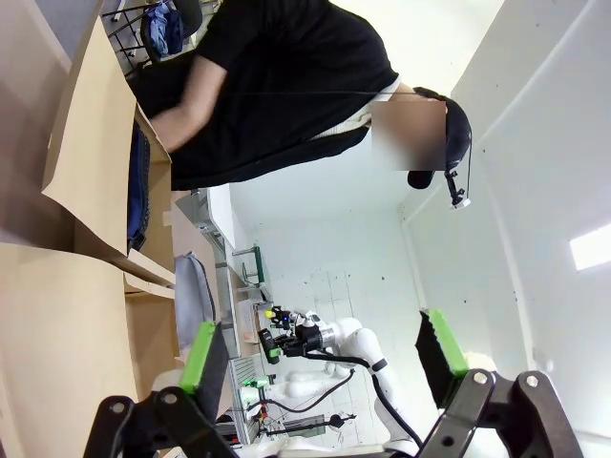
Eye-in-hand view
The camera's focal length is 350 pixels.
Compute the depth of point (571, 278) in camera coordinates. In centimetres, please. roughly 175.8 centimetres
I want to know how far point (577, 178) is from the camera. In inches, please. roughly 66.2 inches
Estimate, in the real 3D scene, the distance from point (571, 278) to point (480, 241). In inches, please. roughly 41.6 inches
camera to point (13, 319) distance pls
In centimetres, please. roughly 18.5 centimetres
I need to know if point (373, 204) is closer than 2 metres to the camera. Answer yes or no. no
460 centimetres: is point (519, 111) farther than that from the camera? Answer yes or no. no
